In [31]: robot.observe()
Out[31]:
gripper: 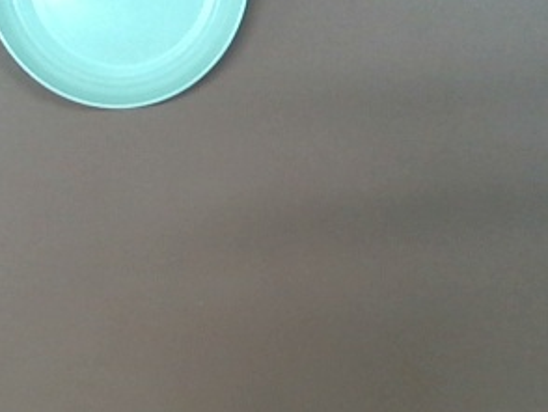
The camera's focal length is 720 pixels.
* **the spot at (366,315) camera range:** 66 cm
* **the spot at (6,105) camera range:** 56 cm
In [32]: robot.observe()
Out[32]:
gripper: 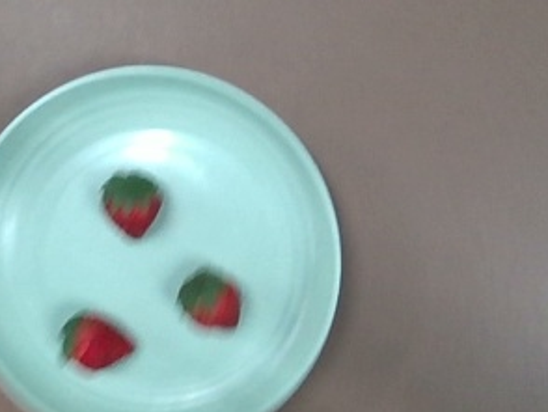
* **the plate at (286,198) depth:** 38 cm
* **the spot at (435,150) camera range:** 39 cm
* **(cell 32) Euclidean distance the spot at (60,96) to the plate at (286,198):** 13 cm
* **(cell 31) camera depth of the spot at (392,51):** 60 cm
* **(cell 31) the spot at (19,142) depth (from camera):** 57 cm
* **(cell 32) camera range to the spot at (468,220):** 40 cm
